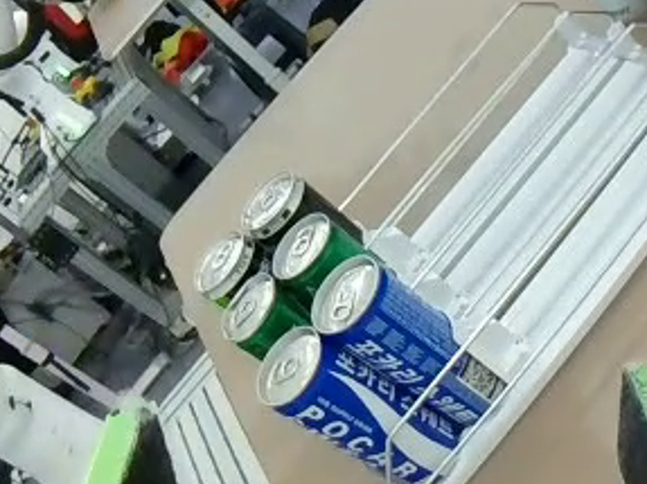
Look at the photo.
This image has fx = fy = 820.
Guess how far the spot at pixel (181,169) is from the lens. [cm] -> 306.5 centimeters
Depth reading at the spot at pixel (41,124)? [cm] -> 260.5 centimeters
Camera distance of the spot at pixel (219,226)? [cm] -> 101.2 centimeters
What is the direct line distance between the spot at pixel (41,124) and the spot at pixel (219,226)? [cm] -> 182.5 centimeters
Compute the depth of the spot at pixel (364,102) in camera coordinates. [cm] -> 92.6 centimeters
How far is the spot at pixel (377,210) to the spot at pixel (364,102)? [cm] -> 20.0 centimeters
